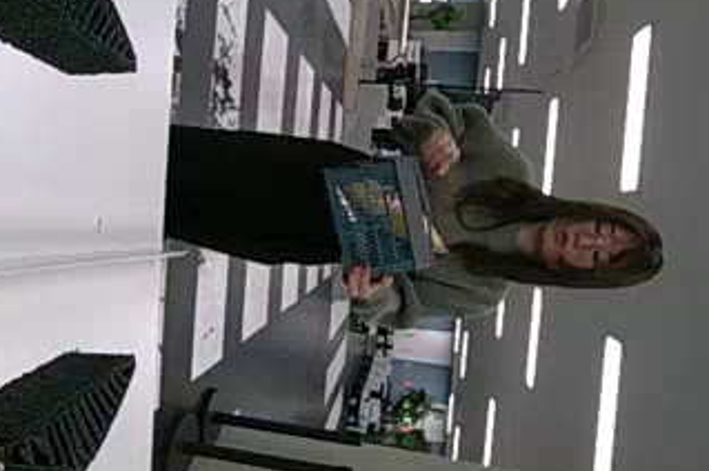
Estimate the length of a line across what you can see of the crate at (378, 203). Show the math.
Real span ≈ 16.0 cm
Opposite edges: (337, 227), (426, 208)
Span in the image = √((426 − 337)² + (227 − 208)²) = 91 px
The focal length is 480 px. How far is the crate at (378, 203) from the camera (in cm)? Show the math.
Distance = focal length × real span ÷ span in the image = 480 × 16.0 ÷ 91 = 84.4 cm
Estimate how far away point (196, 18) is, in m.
2.268
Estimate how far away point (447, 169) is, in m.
1.101
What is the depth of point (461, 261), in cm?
112.8
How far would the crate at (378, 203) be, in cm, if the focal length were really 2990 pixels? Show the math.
Distance = focal length × real span ÷ span in the image = 2990 × 16.0 ÷ 91 = 525.7 cm
